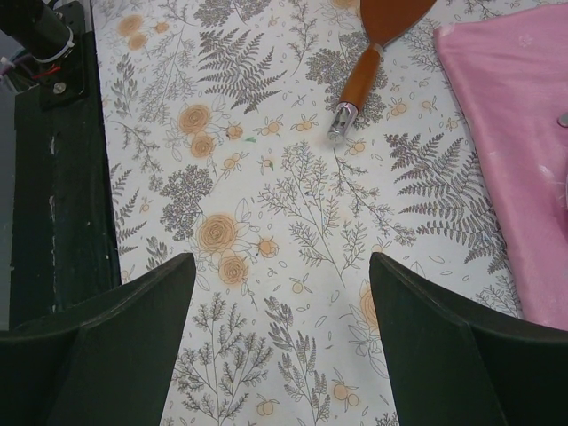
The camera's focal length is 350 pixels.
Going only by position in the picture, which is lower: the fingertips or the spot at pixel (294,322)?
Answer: the spot at pixel (294,322)
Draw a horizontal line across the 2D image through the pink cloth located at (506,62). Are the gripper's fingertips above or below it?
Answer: below
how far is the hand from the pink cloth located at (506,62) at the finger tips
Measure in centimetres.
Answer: 33.1
